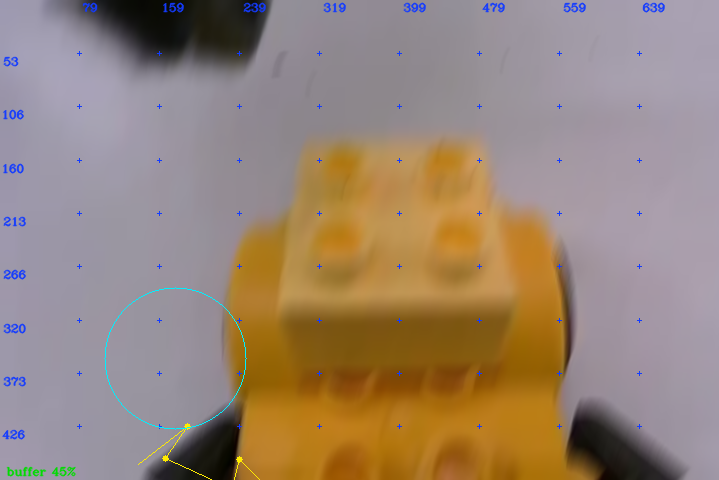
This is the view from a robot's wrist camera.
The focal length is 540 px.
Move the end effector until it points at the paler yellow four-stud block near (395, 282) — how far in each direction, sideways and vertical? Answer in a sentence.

Aligning the claw with the paler yellow four-stud block near (395, 282) in the gripper frame takes 0.003m to the left and 0.035m up.

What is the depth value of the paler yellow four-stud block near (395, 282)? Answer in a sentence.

The distance between the camera and the paler yellow four-stud block near (395, 282) comes out to 0.076m.

